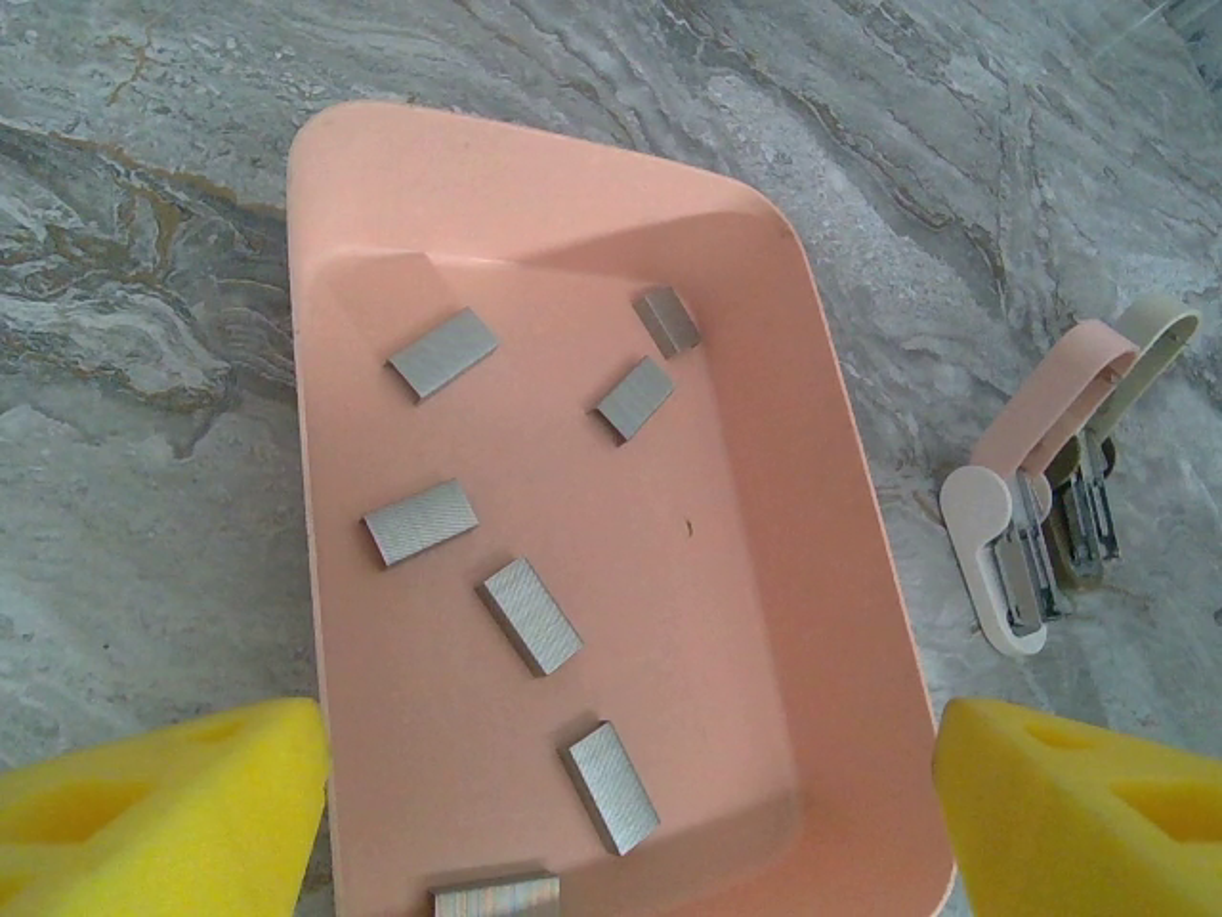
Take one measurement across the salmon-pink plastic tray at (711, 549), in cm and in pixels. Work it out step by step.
Real size ≈ 13.1 cm
Opposite edges: (309, 533), (871, 491)
Size in pixels = √((871 - 309)² + (533 - 491)²) = 564 px
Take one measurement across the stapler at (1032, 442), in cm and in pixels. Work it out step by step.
Real size ≈ 9.7 cm
Opposite edges: (979, 617), (1066, 334)
Size in pixels = √((1066 - 979)² + (617 - 334)²) = 296 px
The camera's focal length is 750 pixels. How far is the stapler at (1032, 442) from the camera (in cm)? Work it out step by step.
Distance from the camera = focal length × real size / size in pixels = 750 × 9.7 / 296 = 24.6 cm
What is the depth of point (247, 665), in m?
0.15
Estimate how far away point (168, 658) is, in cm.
14.1
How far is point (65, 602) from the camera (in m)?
0.14
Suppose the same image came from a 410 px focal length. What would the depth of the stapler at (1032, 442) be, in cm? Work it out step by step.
Distance from the camera = focal length × real size / size in pixels = 410 × 9.7 / 296 = 13.4 cm
